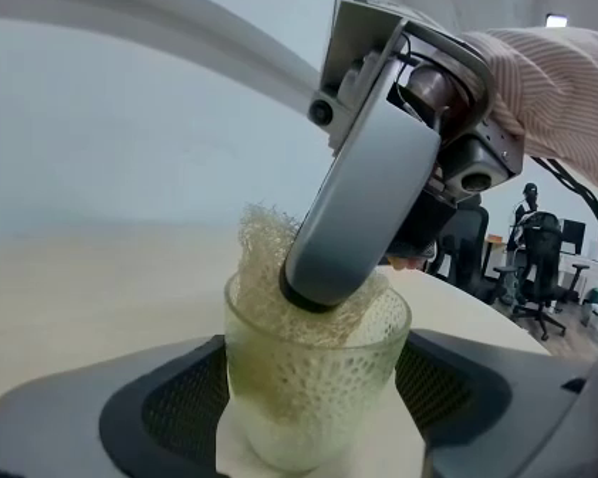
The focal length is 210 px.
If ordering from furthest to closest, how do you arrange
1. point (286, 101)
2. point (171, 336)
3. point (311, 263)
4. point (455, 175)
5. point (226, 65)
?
point (286, 101)
point (226, 65)
point (171, 336)
point (455, 175)
point (311, 263)

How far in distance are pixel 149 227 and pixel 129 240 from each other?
0.15m

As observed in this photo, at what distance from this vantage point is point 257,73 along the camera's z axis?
69.2 centimetres

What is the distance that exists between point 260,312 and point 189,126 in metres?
0.72

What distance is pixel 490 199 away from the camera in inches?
97.15

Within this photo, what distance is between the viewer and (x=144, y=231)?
488 mm

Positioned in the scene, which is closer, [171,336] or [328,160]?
[171,336]

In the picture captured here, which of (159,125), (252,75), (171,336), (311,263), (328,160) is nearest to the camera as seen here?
(311,263)

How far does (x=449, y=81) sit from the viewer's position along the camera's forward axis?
2.86 inches

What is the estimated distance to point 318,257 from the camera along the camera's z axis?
62mm

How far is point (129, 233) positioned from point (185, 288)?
0.33 metres

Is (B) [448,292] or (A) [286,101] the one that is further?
(A) [286,101]

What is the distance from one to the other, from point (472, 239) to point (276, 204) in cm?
106.6

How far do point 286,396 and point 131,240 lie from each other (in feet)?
1.63

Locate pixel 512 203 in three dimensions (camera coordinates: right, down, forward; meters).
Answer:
(3.156, -0.504, 2.287)

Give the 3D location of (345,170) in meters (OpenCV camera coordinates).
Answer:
(0.014, -0.020, 0.060)

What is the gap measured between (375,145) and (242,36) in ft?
2.78

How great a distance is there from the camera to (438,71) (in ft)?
0.23

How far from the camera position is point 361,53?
87mm

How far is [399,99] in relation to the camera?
0.224ft

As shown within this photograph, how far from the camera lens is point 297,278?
0.07 meters

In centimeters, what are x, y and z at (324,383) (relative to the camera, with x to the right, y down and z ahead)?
(0.7, 4.7, 6.2)

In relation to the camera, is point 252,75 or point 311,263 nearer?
point 311,263
